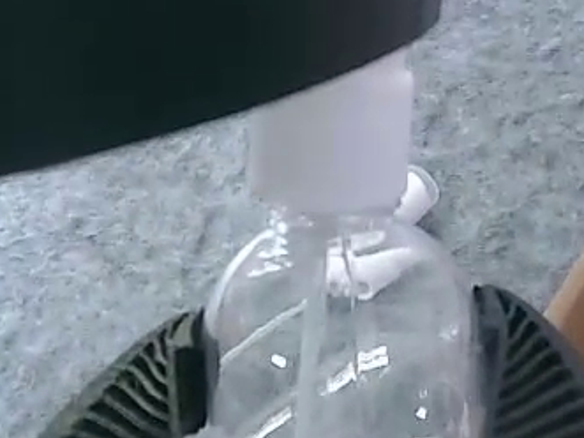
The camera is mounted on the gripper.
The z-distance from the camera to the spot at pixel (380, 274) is 12.4 cm.
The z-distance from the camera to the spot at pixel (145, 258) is 32.6 cm.
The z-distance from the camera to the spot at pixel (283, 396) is 12.7 cm.
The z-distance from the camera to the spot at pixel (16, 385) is 30.6 cm.
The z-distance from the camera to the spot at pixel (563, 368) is 10.7 cm.
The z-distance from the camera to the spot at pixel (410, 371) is 12.6 cm.
